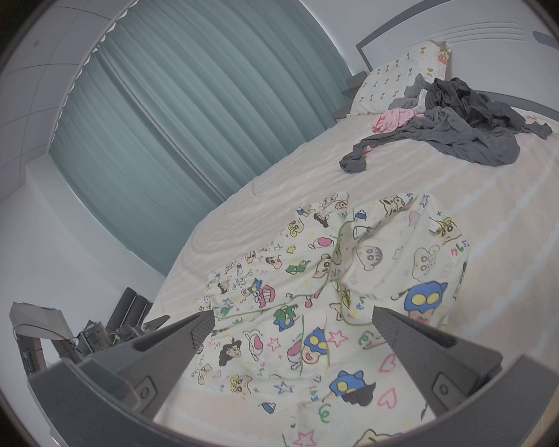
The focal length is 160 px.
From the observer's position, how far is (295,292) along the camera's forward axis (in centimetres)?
27.8

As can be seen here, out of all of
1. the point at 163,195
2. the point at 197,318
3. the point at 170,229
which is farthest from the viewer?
the point at 170,229

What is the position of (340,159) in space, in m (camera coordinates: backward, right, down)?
(-0.562, 0.221, -0.236)

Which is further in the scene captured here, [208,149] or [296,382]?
[208,149]

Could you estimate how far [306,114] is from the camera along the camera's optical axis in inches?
51.58

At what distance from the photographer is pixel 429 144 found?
31.5 cm

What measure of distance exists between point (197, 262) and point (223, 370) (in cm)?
58.7

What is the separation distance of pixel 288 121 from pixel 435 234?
4.849 feet

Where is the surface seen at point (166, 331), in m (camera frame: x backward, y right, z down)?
(-0.054, -0.049, 0.045)

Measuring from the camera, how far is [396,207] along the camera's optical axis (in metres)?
0.24

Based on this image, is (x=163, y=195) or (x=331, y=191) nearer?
(x=331, y=191)

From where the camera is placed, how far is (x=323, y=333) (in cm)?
18.7

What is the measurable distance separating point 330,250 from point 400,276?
127 mm

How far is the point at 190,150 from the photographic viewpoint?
53.94 inches

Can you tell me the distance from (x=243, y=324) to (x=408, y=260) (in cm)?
30.9

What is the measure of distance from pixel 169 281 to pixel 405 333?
3.686ft

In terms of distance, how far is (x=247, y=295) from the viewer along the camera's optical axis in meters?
0.35

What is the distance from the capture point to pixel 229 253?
57.5 cm

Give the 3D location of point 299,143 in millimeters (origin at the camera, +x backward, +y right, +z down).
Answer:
(-1429, 177, -739)

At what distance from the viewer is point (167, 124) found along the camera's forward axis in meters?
1.22

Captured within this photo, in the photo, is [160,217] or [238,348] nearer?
[238,348]

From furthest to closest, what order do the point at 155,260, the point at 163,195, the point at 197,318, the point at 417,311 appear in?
the point at 155,260, the point at 163,195, the point at 417,311, the point at 197,318

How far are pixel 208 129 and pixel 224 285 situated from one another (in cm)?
141.5
